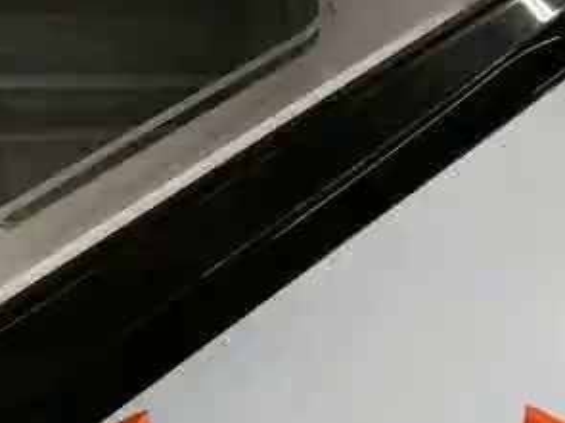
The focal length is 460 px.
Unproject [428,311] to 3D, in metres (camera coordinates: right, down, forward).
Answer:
(0.331, 0.223, 0.997)

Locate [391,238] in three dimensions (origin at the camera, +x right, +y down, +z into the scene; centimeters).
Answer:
(24.0, 5.9, 100.1)

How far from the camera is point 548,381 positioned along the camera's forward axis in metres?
1.048

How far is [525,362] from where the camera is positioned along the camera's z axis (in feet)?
3.408

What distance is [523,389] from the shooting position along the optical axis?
3.370 ft

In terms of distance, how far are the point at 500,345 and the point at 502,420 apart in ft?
0.625

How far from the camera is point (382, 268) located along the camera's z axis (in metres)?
0.985

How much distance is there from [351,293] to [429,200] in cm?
28.7

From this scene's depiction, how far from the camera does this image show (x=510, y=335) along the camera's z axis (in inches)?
40.88

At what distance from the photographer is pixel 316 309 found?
3.077ft

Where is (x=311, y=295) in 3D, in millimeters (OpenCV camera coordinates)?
(59, 175, 941)

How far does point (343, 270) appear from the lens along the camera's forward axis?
0.965 m

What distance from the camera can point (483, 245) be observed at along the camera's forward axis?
3.458 ft

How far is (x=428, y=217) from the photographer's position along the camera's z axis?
40.57 inches

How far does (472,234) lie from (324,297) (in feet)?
1.295

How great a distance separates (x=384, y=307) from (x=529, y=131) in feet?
1.903
